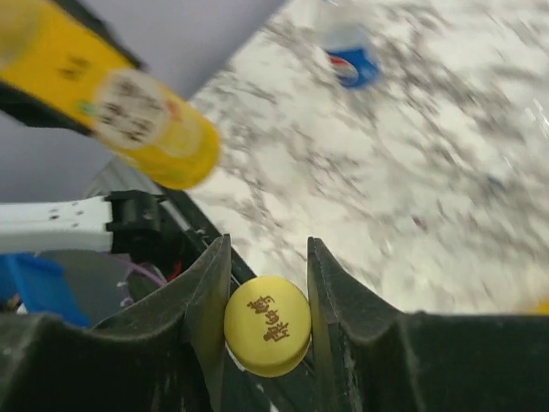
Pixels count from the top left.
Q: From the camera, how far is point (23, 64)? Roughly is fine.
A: 18 cm
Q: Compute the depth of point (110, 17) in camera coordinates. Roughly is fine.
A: 66 cm
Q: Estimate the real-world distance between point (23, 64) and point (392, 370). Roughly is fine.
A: 21 cm
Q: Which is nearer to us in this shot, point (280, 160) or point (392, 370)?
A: point (392, 370)
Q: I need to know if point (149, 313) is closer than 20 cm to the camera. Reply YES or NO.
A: YES
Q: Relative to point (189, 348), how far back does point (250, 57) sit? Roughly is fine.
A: 71 cm
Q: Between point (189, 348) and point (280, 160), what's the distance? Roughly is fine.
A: 59 cm
